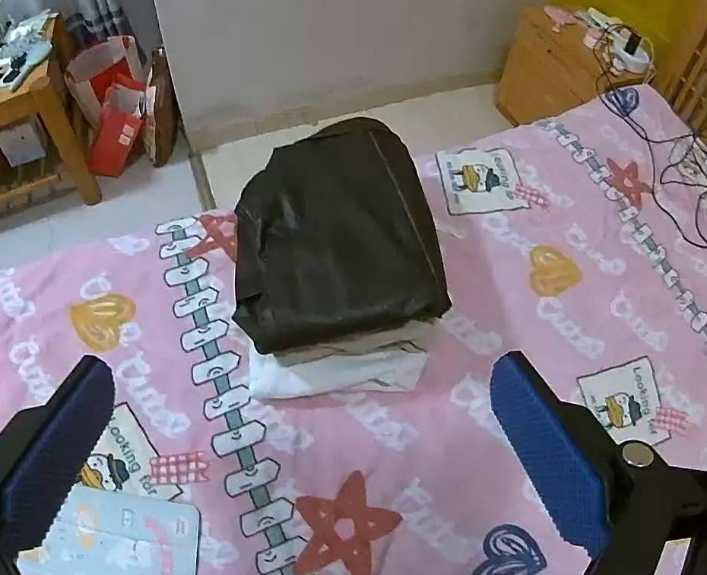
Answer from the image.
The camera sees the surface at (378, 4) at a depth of 133.9 centimeters.
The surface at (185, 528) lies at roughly 58.1 centimeters from the camera.
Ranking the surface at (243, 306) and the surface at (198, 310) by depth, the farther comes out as the surface at (198, 310).
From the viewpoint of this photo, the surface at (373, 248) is 62.6 centimeters away.
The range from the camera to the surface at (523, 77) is 152.1 centimeters.
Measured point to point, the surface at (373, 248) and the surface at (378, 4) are 112.9 centimeters apart.
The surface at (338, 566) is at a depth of 57.9 centimeters.
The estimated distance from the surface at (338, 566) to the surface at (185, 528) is 22.2 centimeters.
